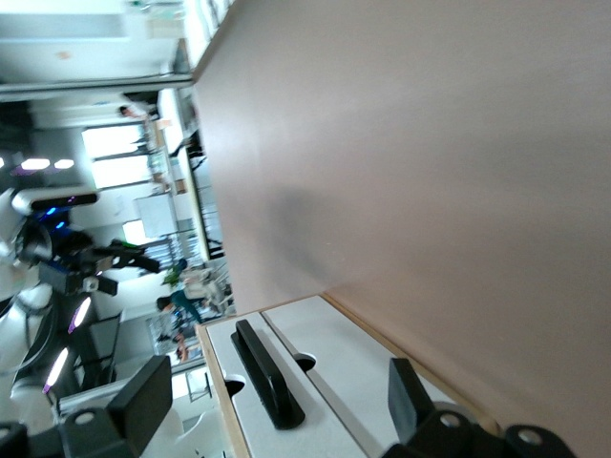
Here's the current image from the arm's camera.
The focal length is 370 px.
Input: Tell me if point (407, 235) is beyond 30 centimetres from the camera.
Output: yes
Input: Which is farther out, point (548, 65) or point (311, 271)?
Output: point (311, 271)
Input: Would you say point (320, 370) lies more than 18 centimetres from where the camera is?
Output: yes
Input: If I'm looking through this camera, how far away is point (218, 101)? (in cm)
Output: 105.1 centimetres
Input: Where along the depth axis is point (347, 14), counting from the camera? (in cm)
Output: 38.0 centimetres
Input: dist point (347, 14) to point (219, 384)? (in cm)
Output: 41.2 centimetres
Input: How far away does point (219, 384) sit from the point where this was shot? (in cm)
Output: 39.3 centimetres
